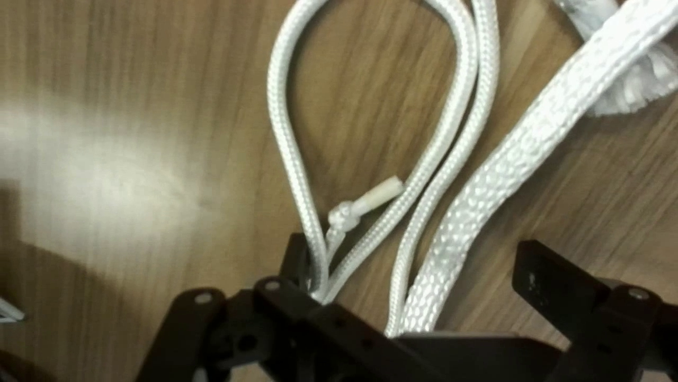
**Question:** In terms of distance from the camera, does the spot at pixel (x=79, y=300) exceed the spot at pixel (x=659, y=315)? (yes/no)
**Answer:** Yes

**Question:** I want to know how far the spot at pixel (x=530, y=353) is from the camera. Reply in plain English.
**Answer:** 90 millimeters.

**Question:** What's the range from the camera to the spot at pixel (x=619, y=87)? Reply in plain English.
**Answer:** Looks like 118 millimeters.

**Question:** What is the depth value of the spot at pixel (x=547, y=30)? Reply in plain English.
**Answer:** Approximately 128 millimeters.

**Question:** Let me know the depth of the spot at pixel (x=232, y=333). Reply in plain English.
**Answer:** About 110 millimeters from the camera.

